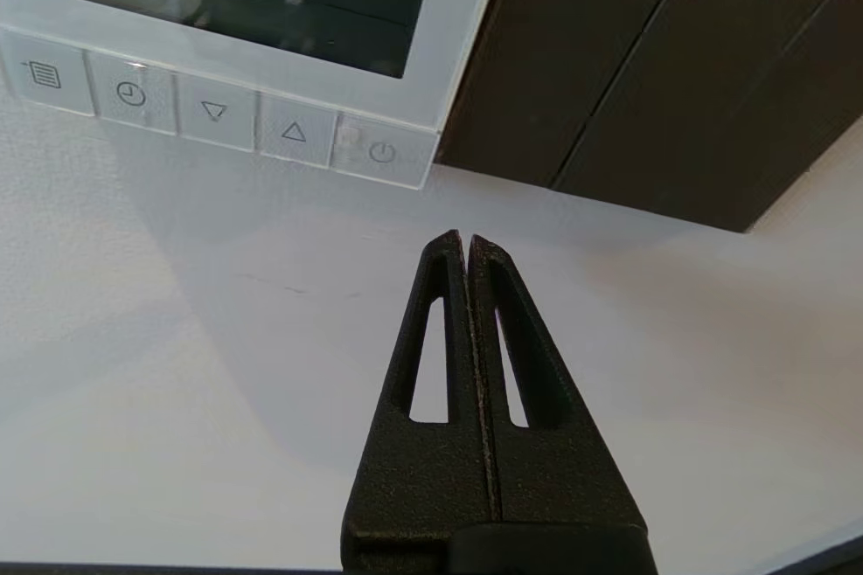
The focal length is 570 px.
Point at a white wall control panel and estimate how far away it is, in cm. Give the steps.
Pixel: (243, 79)
Edge pixels: (3, 68), (463, 68)
Size in the image = 463 − 3 = 460 px
Actual size ≈ 8.7 cm
Distance = focal length × actual size / size in the image = 570 × 8.7 / 460 = 10.8 cm
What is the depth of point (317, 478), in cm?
27.9
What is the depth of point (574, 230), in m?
0.156
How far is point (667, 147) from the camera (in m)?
0.124
